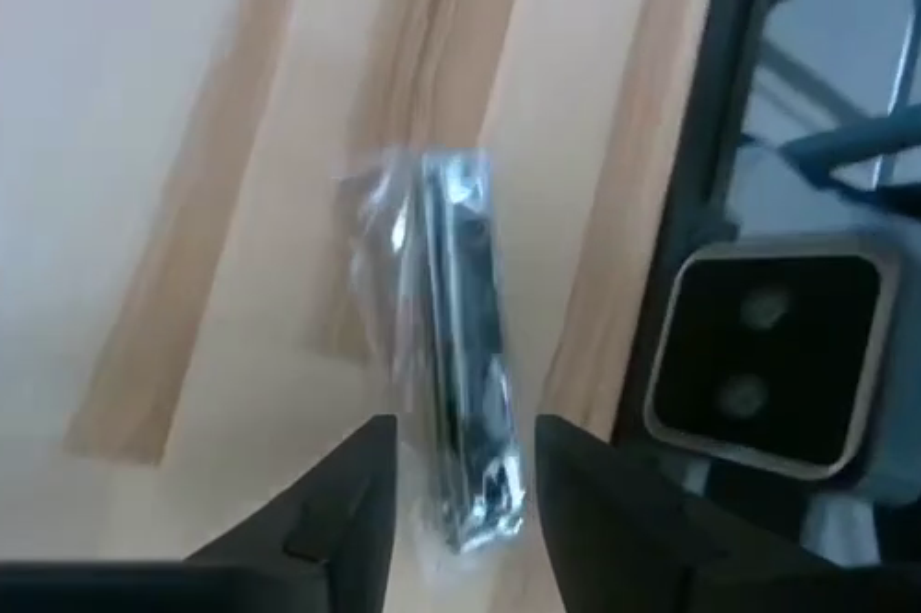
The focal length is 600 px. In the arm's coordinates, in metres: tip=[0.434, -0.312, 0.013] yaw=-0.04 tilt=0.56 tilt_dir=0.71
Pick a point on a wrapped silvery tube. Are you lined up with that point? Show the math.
Wrapped silvery tube: pixel (455, 350)
Where the gripper would land: (442, 432)
Error right in the image ~ 0.002 m
Error up in the image ~ 0.016 m
Image right, in the arm's axes = (cos(yaw), sin(yaw)) = (cos(-0.04), sin(-0.04)) = (0.999, -0.040)
Image up, in the arm's axes = (-sin(yaw), cos(yaw)) = (0.040, 0.999)
Move = error right * image right + error up * image up = 0.002 * (0.999, -0.040) + 0.016 * (0.040, 0.999) = (0.003, 0.016) m
Goal = tip + move = (0.434, -0.312) + (0.003, 0.016) = (0.437, -0.296) m
Distance to move = sqrt(0.003**2 + 0.016**2) = 0.016 m
Lined up (within 0.02 m)? 0.016 < 0.02, so yes
